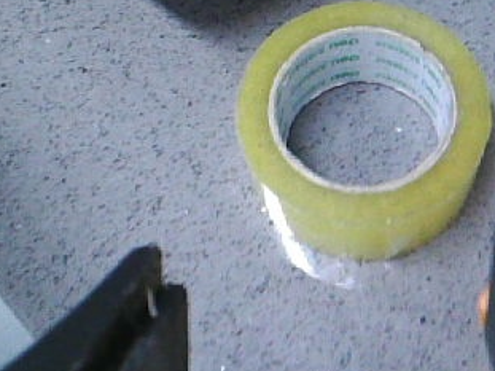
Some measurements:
Operator: How wide must the gripper open to fit around the yellow-green tape roll located at (370, 42), in cm? A rough figure will do. Spell it out.
Robot: Eleven centimetres.
Operator: From where this photo was taken, how far away is the yellow-green tape roll located at (370, 42), in cm? A rough figure will do. Spell it out.
Robot: Thirty-seven centimetres.
